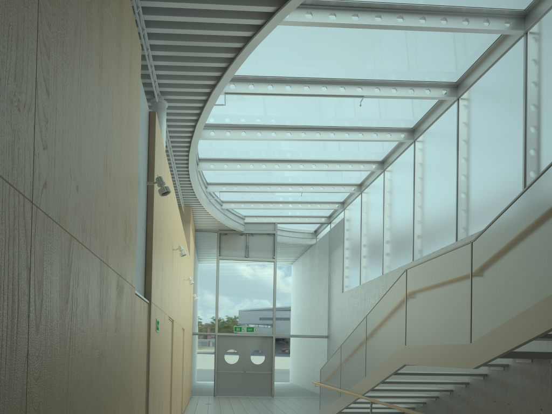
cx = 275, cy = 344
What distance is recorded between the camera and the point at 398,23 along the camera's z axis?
589 centimetres

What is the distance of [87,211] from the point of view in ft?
7.79

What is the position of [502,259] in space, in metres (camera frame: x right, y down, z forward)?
(1.98, -0.74, 4.01)

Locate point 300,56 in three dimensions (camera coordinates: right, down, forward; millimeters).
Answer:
(364, -4258, 6790)

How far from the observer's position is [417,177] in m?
9.35

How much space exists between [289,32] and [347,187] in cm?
686

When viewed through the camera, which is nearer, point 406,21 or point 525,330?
point 525,330

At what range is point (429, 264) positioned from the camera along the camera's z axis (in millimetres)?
5362

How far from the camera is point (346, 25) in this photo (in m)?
5.80

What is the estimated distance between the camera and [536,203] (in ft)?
11.8

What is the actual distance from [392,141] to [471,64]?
238 centimetres

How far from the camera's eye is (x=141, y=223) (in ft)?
15.1

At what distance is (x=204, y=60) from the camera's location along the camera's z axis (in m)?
5.99

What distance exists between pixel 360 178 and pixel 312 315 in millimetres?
5236

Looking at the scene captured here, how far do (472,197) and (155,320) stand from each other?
17.7 feet

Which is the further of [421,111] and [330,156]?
[330,156]

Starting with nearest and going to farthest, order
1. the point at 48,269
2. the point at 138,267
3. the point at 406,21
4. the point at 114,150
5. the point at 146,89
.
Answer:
the point at 48,269 → the point at 114,150 → the point at 138,267 → the point at 406,21 → the point at 146,89

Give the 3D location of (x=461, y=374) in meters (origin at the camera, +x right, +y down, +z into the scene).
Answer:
(2.72, 0.44, 6.72)

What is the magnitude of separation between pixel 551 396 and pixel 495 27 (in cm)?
488

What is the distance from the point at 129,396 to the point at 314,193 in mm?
11181

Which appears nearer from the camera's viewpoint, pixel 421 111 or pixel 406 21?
pixel 406 21

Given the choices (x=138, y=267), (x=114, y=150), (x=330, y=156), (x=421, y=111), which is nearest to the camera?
(x=114, y=150)

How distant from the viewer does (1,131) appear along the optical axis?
1.40m
